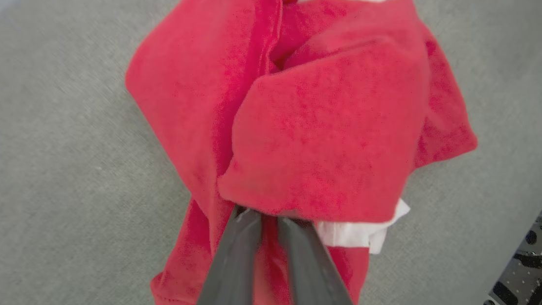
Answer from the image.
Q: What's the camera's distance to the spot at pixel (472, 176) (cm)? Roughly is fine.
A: 19 centimetres
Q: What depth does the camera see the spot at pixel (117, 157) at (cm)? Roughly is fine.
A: 16 centimetres
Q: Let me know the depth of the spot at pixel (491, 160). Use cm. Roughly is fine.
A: 20 centimetres
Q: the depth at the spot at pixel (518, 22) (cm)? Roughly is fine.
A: 21 centimetres
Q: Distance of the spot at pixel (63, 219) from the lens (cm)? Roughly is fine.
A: 16 centimetres
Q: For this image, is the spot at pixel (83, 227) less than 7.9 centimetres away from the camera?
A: no
